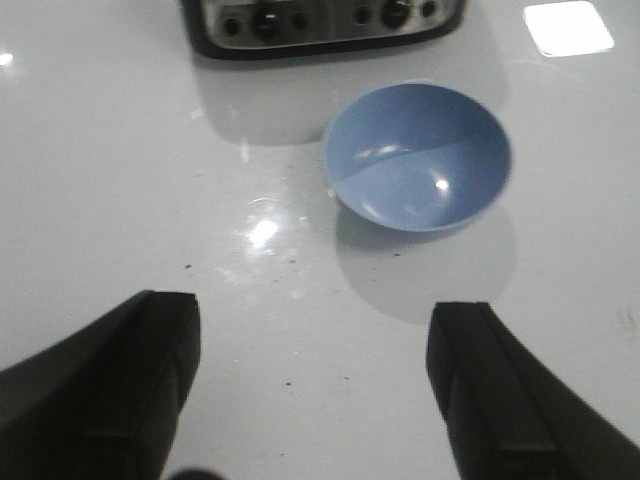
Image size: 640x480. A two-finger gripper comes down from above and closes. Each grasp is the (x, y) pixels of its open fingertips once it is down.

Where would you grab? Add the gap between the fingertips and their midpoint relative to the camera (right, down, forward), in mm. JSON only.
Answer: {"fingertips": [[440, 179], [518, 192]], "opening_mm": 56, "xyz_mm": [118, -24, 365]}

